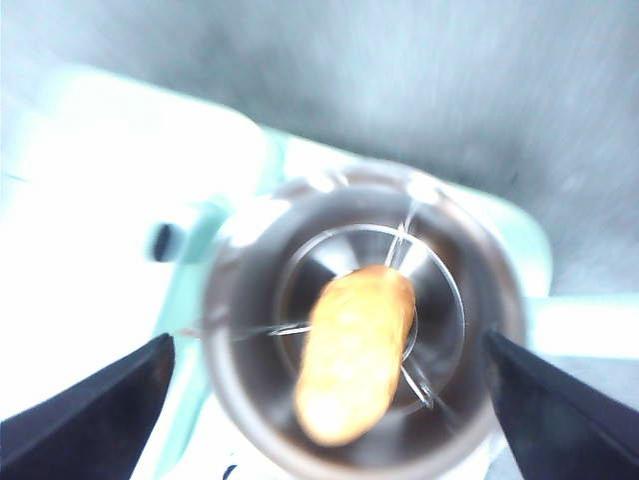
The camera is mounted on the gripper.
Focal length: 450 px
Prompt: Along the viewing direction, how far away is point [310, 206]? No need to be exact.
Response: around 22 cm

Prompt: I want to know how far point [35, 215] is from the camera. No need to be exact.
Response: around 30 cm

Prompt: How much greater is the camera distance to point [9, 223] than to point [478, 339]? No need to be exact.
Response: around 10 cm

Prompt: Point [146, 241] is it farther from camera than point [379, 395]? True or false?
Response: true

